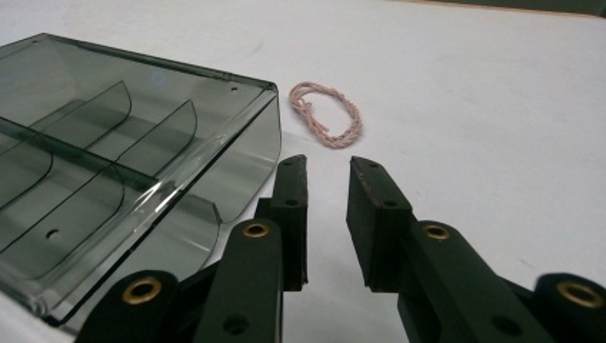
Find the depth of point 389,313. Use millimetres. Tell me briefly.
Around 121 millimeters.
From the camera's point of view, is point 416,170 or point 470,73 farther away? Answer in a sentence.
Point 470,73 lies farther out.
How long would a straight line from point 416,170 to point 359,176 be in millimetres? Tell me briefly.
roughly 96 millimeters
